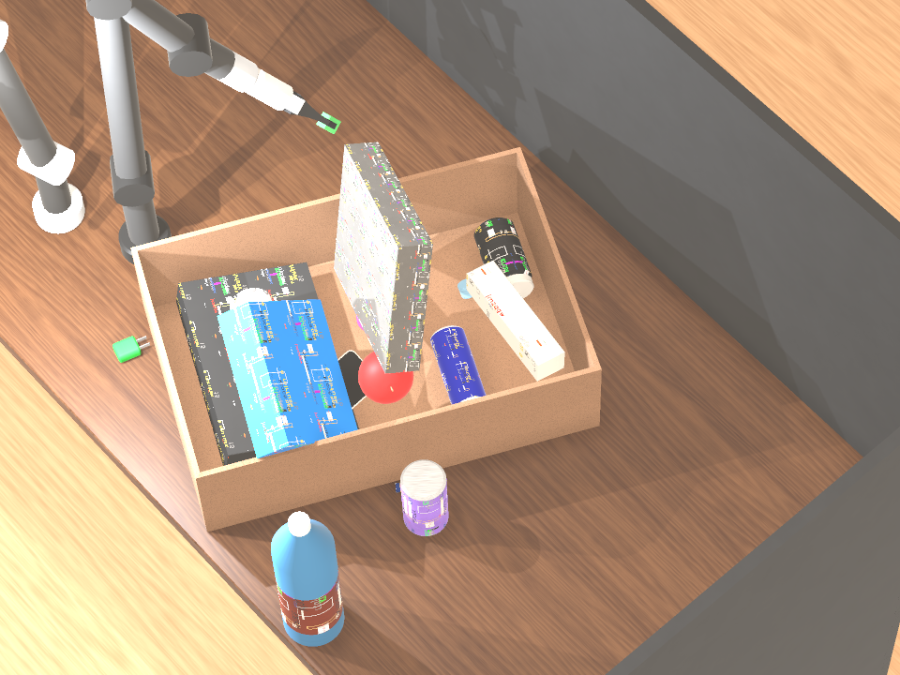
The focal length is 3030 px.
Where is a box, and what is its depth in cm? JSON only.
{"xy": [382, 257], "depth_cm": 429.1}
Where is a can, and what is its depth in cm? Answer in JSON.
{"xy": [457, 364], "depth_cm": 448.7}
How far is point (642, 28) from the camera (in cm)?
416.2
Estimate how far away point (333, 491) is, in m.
4.428
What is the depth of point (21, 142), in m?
4.473
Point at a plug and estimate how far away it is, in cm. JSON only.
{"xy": [128, 348], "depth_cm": 455.9}
